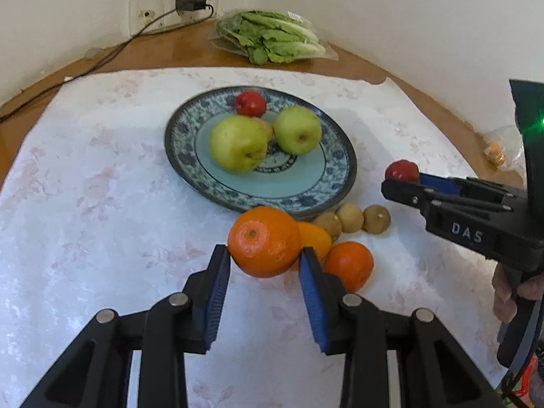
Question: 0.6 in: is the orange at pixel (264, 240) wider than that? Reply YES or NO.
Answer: YES

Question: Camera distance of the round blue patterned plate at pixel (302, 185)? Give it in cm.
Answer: 20.5 cm

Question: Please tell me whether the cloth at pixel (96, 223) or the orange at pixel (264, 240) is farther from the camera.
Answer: the cloth

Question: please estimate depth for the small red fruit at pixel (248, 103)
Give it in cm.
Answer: 22.9 cm

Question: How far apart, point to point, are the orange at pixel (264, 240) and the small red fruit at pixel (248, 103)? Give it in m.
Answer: 0.165 m

